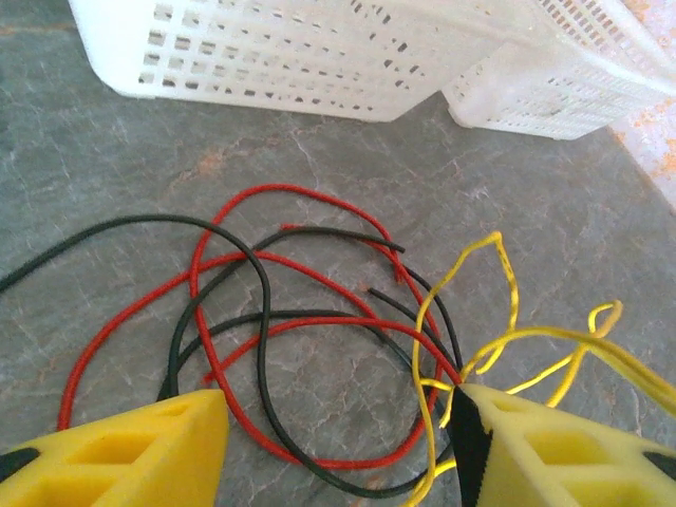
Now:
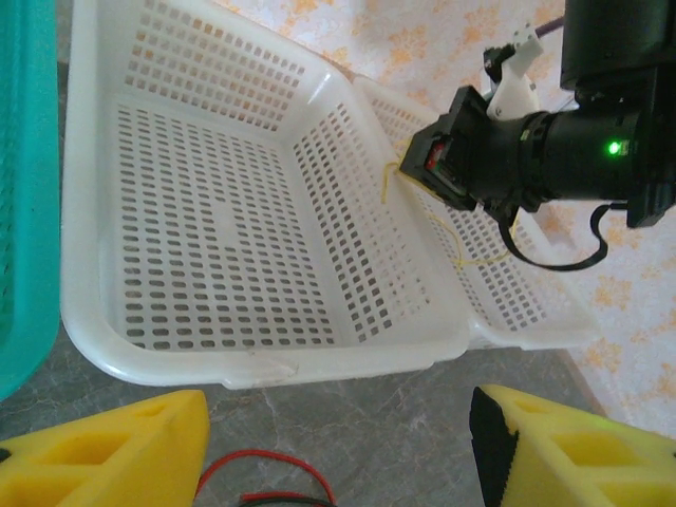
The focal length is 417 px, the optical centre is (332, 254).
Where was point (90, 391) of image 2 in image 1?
[78, 104]
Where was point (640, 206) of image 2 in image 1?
moved
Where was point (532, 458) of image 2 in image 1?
on the gripper
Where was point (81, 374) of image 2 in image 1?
[65, 87]
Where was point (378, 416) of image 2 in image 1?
[433, 180]
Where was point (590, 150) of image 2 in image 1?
moved
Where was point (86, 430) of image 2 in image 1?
on the gripper
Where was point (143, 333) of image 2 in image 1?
hidden
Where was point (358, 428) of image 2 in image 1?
[411, 186]
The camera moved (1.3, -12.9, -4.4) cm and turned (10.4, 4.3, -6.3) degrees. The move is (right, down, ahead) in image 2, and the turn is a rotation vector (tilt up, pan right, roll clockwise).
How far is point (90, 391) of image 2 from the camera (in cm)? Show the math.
Same point in image 1: (78, 104)
Lens distortion: small
Corrected for the turn = (78, 104) rotated by (-10.4, -4.3, 6.3) degrees = (62, 152)
Parallax in y = 152 - 391 = -239 px
Pixels from centre = 152 - 254 = -102 px
Depth = (focal length * move down - pixels from centre * move ahead) / parallax = (417 * (-12.9) - (-102) * (-4.4)) / (-239) = (-5379.3 - 448.8) / (-239) = -5828.1 / (-239) = 24.4 cm
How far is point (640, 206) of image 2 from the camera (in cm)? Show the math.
Same point in image 1: it moved, so can't triangulate
Estimated depth: about 22.5 cm
